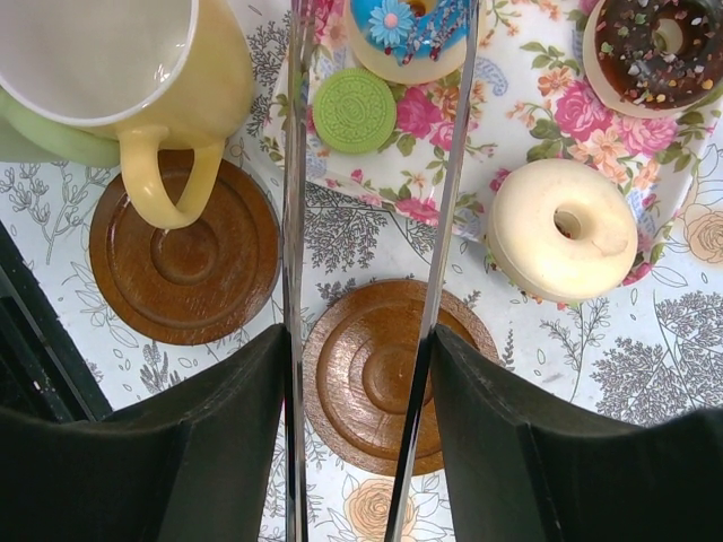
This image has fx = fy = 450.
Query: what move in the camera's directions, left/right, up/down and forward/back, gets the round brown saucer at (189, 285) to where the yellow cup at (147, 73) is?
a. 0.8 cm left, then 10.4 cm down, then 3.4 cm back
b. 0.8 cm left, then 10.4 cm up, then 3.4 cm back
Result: b
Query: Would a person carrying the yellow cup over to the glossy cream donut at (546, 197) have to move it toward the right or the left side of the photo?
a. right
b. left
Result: a
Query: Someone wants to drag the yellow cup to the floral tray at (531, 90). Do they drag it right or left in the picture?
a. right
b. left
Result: a
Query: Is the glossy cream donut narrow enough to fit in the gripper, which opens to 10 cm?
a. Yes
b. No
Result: a
